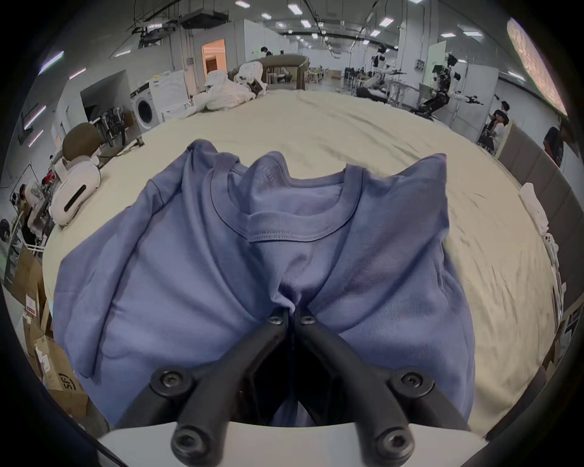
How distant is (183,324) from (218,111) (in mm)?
587

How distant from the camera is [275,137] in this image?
253 mm

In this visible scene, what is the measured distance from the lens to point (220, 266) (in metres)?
0.120

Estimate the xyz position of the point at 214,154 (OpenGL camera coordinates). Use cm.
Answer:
(-8.5, 8.7, -16.4)

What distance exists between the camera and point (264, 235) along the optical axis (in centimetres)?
11.8

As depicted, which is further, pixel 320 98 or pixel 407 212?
pixel 320 98

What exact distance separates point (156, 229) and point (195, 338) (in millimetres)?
119

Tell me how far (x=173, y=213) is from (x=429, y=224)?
0.250 meters

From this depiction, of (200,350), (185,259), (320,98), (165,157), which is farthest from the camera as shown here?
(320,98)

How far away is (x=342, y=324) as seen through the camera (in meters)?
0.095

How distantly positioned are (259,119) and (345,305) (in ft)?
1.273

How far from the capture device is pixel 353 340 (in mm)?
88

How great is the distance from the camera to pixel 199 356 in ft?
0.274

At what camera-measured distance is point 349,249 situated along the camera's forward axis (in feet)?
0.391

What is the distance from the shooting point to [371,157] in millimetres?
216

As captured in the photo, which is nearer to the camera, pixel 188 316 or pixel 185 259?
pixel 188 316

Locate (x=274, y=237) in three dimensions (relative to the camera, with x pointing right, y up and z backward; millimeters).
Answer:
(-12, -3, -118)

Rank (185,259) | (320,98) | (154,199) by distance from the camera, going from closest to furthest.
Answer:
(185,259), (154,199), (320,98)

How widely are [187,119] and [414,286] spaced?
69.4cm

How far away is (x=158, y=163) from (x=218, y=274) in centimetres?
26.4

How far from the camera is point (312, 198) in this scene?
0.147m

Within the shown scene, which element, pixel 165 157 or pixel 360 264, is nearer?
pixel 360 264

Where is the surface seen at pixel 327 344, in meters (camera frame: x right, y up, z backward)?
(0.016, -0.050, -0.066)
